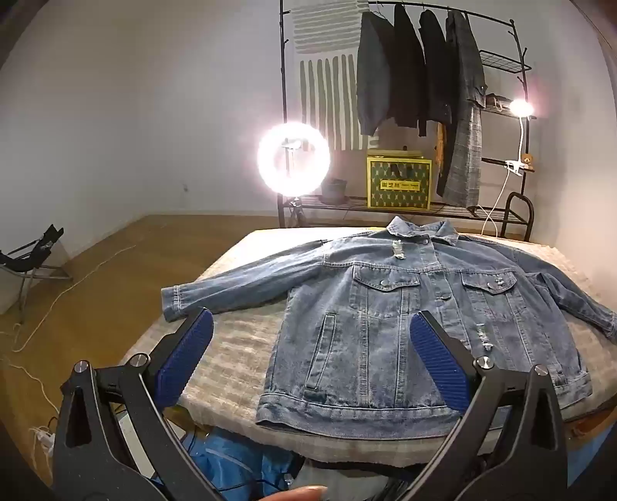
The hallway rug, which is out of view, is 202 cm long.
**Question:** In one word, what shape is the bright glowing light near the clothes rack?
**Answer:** Ring

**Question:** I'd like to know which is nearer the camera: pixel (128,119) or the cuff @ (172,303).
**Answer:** cuff @ (172,303)

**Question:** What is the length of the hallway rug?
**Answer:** The hallway rug is 202 cm long.

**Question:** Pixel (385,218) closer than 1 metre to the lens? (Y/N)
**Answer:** N

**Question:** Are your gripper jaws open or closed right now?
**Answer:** They are open.

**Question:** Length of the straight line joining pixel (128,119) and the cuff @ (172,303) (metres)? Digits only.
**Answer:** 2.69

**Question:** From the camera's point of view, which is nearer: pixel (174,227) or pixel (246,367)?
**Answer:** pixel (246,367)

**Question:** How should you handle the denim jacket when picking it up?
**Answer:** Grip a thick seam or the collar firmly and lift slowly so the fabric doesn't snag or bunch up.

